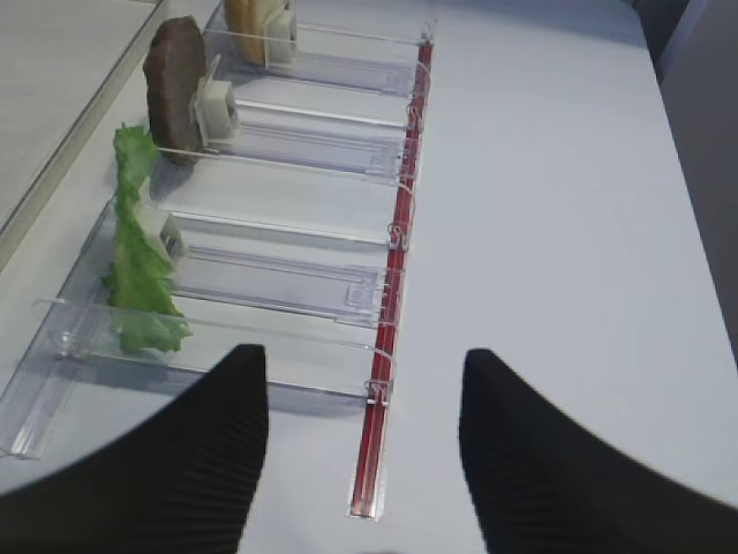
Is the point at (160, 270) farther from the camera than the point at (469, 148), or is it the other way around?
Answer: the point at (469, 148)
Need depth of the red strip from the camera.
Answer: 32.0 centimetres
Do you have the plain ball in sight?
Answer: no
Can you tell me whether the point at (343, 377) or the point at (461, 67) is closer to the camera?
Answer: the point at (343, 377)
